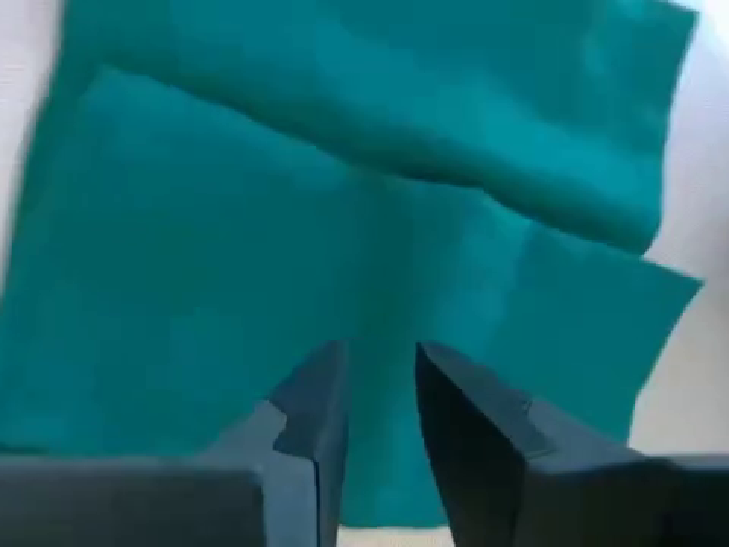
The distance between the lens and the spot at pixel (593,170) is 8.1 in.
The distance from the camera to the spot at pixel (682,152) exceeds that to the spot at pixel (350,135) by 2.6 in.
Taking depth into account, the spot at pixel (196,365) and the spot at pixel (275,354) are 1.0 in apart.
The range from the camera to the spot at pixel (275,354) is 6.2 in.
